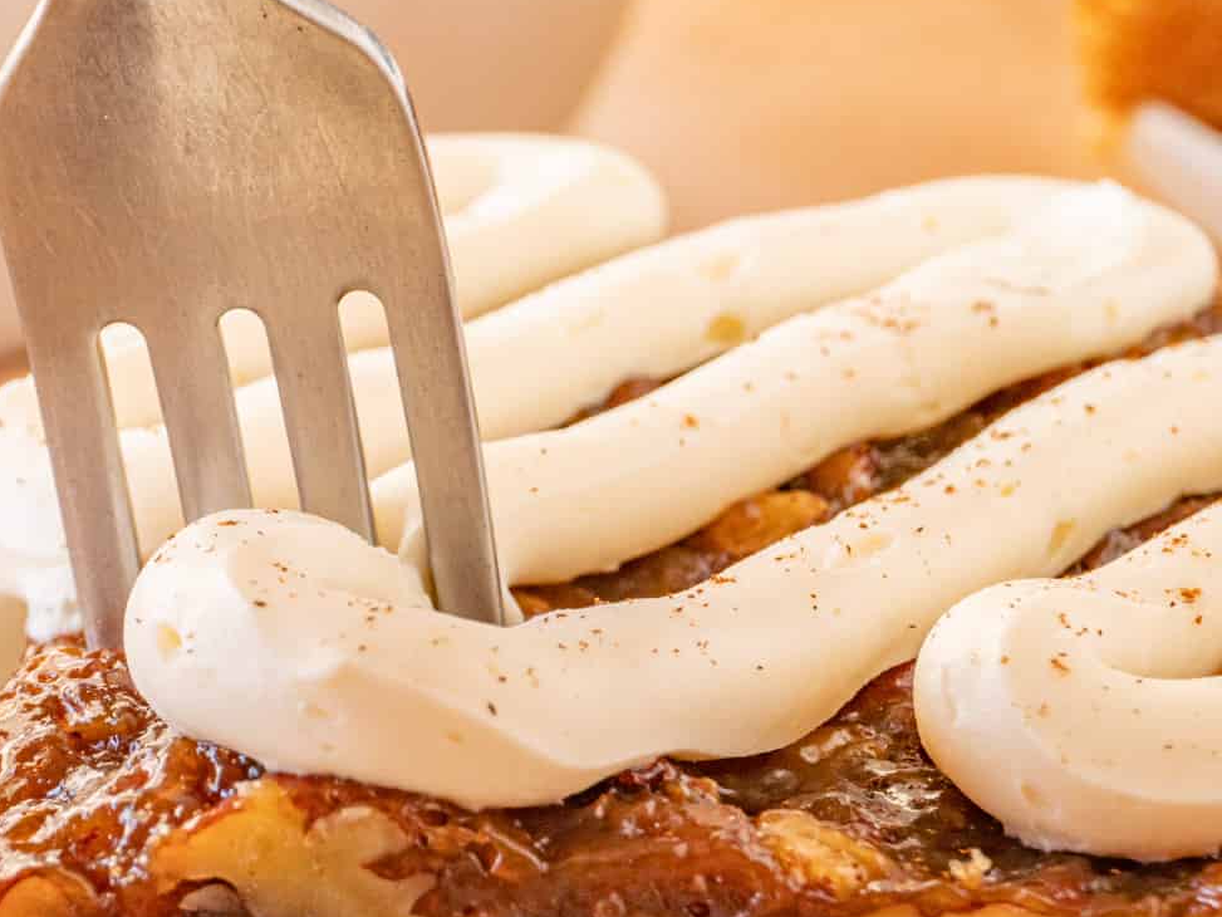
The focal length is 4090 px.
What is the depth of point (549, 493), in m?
0.25
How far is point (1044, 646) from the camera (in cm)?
23.0
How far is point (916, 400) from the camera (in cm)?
27.0
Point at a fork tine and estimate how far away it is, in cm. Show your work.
Pixel: (447, 450)
Edge pixels: (421, 274), (479, 622)
Apparent size = √((479 − 421)² + (622 − 274)²) = 353 px
Actual size ≈ 2.1 cm
Depth = focal length × actual size ÷ apparent size = 4090 × 2.1 ÷ 353 = 24.3 cm
